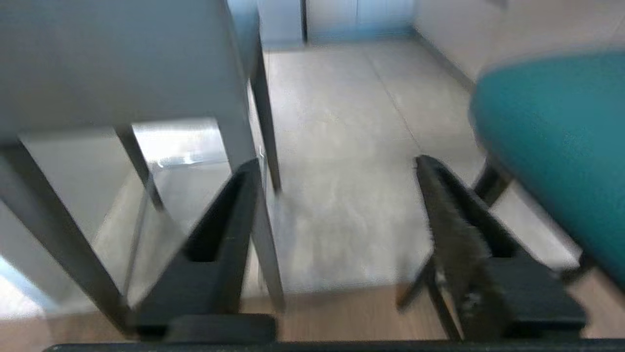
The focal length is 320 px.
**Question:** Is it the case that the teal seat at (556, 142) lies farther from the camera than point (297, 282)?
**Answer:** no

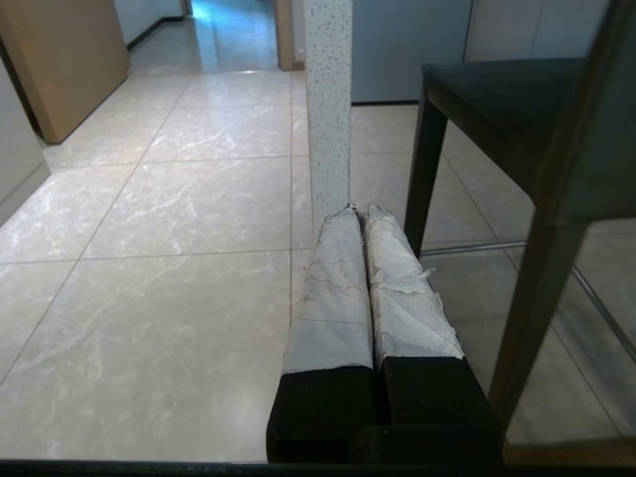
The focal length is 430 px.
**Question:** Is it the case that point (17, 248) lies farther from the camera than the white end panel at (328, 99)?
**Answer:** yes

